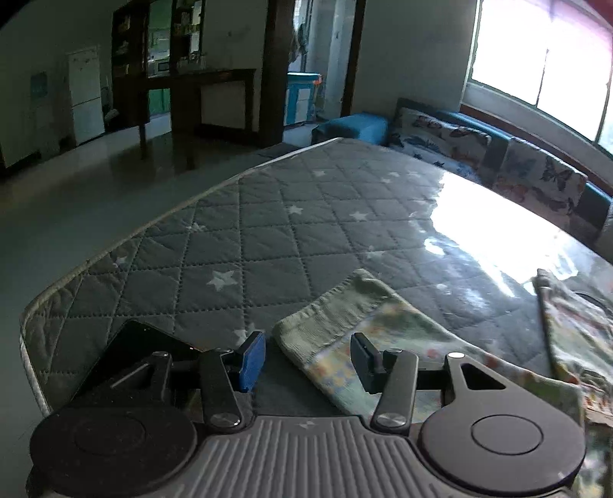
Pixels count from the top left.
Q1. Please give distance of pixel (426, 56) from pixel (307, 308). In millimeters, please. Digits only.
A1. 2067

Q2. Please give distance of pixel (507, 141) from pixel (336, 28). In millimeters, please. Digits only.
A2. 3209

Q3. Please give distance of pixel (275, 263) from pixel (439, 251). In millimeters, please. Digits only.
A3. 186

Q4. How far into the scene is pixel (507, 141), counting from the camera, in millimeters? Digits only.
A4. 1331

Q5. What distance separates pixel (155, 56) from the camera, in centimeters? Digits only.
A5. 294.0

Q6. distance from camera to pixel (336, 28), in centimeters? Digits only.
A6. 296.4

